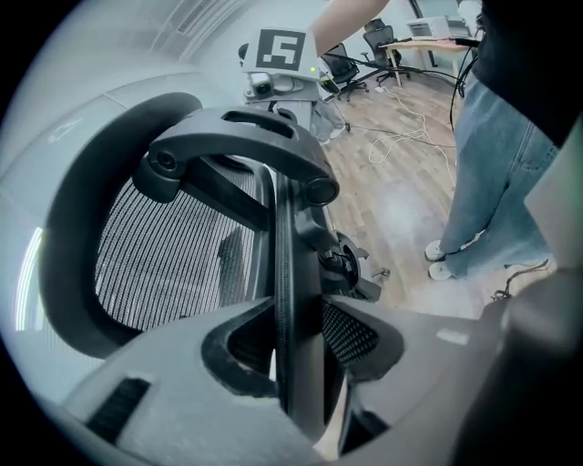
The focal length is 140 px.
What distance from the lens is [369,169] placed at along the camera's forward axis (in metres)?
1.207

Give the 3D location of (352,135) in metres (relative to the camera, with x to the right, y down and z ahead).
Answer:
(0.773, -1.294, 1.532)

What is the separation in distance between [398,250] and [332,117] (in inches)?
76.05

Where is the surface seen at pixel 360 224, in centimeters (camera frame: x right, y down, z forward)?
(56.2, -6.4, 110.0)

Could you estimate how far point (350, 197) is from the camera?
1.255 metres

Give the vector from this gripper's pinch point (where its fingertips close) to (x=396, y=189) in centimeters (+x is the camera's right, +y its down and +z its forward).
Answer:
(84.8, -40.6, 85.7)

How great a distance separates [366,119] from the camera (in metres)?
1.450

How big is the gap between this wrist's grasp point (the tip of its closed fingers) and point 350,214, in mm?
1216

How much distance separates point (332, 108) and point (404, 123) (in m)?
0.994

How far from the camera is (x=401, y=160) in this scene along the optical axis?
99.8 centimetres

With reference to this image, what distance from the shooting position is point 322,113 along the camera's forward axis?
158.6 cm

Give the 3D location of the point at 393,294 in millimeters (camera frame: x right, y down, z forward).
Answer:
(655, 415, 749)

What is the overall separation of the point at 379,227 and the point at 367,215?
15.1 centimetres

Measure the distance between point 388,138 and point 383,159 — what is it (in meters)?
0.331

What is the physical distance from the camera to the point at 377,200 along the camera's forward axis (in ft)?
3.477

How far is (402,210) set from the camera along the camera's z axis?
2.932 ft

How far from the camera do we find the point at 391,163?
3.481 ft

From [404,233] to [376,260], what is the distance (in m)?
0.283

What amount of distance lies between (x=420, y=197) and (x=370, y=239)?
0.527 m

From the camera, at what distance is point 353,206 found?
1.197 metres
